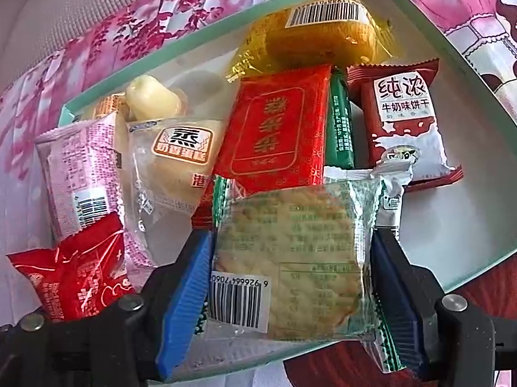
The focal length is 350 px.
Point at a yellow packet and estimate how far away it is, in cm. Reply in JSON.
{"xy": [333, 28], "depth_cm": 20.0}
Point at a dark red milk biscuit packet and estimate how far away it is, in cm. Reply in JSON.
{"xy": [394, 99], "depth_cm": 19.2}
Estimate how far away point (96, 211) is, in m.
0.165
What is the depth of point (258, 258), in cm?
10.2
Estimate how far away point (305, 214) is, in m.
0.106
